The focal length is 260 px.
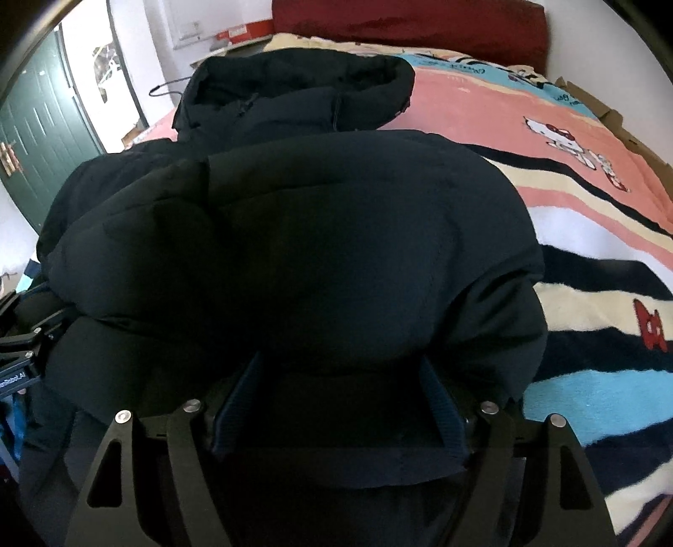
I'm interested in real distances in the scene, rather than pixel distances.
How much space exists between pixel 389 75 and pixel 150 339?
0.350 metres

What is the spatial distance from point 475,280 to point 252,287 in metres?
0.089

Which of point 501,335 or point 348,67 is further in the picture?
point 348,67

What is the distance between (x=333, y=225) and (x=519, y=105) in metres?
0.666

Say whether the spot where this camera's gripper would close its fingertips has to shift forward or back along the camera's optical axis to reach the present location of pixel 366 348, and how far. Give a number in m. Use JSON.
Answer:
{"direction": "back", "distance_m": 0.031}

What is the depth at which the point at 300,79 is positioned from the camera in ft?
0.967

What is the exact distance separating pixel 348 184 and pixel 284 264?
0.040 metres

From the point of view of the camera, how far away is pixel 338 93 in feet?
0.684

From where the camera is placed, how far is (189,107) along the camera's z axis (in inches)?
8.42

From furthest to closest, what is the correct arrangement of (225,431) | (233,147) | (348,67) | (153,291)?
(348,67) → (233,147) → (153,291) → (225,431)

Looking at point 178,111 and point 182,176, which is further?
point 178,111

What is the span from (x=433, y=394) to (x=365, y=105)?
264 millimetres

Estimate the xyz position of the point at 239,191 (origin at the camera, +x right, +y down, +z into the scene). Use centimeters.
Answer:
(-4.4, -4.1, 9.9)

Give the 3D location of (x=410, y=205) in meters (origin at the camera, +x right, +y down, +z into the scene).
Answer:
(0.026, -0.031, 0.093)

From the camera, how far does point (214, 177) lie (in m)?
0.100

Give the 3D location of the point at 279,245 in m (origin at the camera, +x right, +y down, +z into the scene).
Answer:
(-0.024, -0.016, 0.096)

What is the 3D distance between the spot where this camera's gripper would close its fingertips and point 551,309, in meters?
0.143

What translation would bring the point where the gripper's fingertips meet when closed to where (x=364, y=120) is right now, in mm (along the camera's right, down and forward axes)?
(22, -211, 101)

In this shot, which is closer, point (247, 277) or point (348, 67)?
point (247, 277)

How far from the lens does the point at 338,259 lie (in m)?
0.095

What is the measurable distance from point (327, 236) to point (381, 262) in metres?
0.022

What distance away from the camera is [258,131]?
214 millimetres

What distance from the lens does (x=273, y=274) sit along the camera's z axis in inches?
3.79

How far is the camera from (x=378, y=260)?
9.4 cm

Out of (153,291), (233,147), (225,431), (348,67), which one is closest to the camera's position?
(225,431)

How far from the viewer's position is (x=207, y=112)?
0.214 metres

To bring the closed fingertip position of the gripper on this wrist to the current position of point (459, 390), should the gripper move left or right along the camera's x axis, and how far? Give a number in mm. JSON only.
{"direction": "right", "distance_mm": 38}
